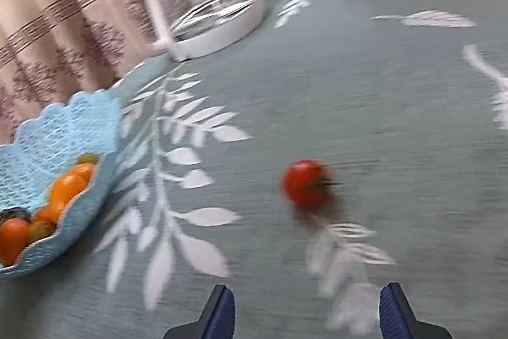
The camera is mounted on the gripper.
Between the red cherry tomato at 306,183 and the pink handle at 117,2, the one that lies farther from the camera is the pink handle.
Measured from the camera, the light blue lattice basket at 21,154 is 32.9 centimeters away.
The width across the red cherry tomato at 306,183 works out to 2.7 centimeters.
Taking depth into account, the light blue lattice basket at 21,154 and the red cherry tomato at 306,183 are 33.9 centimeters apart.
